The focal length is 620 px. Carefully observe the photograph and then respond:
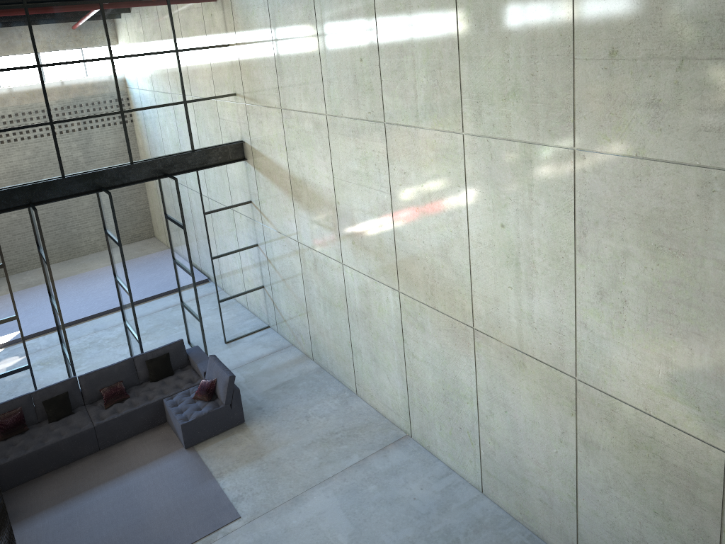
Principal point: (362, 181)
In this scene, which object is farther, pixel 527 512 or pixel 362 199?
pixel 362 199

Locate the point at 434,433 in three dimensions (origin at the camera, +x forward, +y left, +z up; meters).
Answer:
(8.34, -0.97, -3.38)

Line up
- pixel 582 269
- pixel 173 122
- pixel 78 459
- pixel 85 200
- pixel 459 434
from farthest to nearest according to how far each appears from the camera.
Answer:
pixel 85 200
pixel 173 122
pixel 78 459
pixel 459 434
pixel 582 269

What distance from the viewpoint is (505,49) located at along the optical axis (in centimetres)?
585

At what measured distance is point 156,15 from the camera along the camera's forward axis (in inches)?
409

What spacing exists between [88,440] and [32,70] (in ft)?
18.4

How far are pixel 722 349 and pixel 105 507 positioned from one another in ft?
24.9

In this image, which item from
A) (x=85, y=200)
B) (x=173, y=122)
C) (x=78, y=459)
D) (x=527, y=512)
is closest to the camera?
(x=527, y=512)

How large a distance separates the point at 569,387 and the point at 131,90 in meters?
8.07

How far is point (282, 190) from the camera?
10.6 meters

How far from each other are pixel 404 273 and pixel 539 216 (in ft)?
8.45

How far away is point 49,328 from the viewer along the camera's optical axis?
13267 mm

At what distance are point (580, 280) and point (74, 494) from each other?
287 inches

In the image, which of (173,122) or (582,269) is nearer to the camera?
(582,269)

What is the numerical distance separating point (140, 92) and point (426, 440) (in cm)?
710

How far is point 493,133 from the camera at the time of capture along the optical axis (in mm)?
6221

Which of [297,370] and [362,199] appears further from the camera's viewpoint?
[297,370]

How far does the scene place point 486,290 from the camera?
269 inches

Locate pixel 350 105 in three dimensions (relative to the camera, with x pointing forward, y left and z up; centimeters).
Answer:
(829, 17, 101)

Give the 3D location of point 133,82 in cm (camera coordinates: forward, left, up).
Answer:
(1035, 382, 164)

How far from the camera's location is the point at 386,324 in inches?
344

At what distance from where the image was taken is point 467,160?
6.62 metres

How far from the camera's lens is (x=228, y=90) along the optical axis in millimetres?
11310
